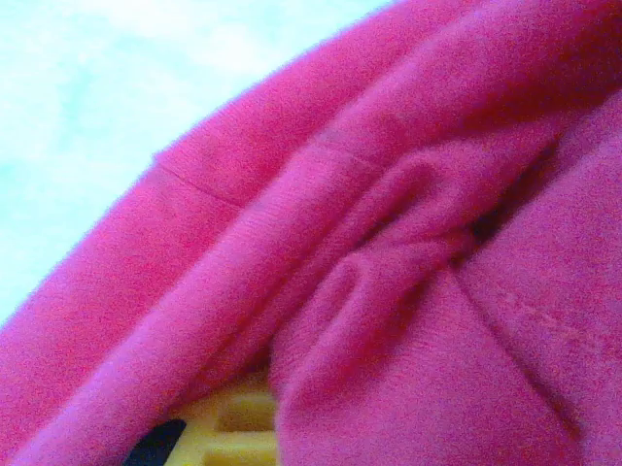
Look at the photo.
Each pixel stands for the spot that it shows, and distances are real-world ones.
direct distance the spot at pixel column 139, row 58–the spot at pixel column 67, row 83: 3.6 centimeters
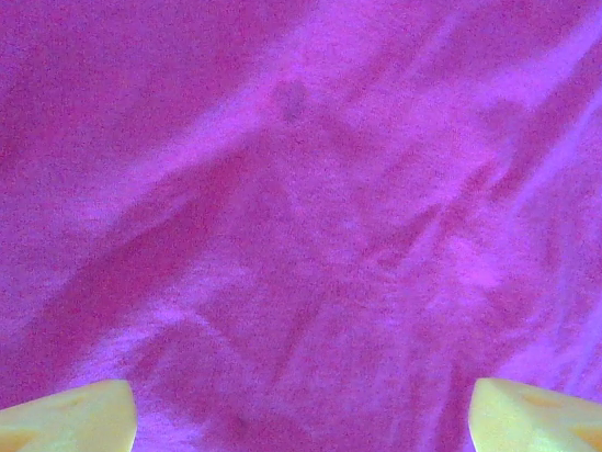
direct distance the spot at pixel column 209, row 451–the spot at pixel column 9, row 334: 7.7 centimeters
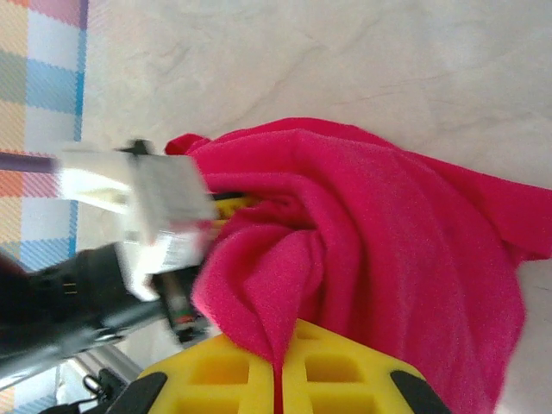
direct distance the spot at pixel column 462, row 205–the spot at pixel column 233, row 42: 30.2 centimeters
